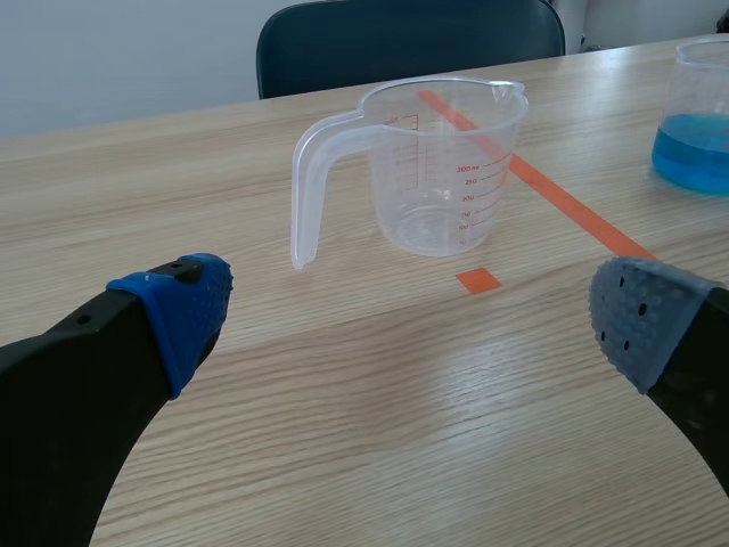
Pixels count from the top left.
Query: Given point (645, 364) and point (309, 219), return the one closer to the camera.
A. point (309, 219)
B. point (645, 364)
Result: B. point (645, 364)
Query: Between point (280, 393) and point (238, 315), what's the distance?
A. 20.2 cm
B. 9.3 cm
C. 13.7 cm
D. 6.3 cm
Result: D. 6.3 cm
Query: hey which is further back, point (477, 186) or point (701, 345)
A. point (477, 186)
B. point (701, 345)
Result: A. point (477, 186)
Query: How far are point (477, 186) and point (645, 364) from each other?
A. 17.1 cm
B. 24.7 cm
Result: A. 17.1 cm
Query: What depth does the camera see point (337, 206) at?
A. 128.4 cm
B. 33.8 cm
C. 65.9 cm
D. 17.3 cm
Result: B. 33.8 cm
